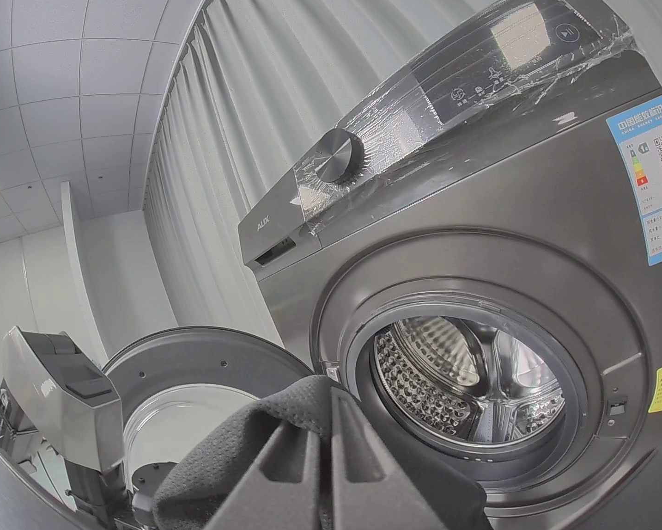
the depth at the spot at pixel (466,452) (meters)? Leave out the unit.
0.313

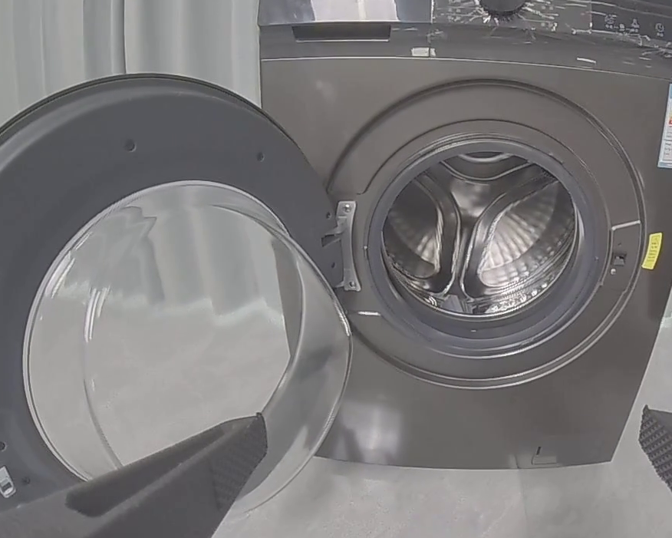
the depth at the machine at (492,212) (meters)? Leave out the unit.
0.753

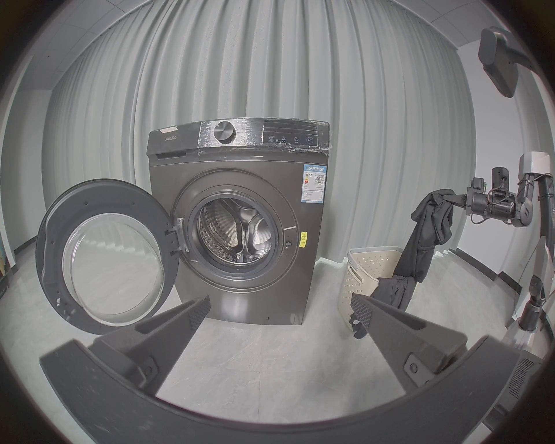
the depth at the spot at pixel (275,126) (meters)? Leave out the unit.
0.371

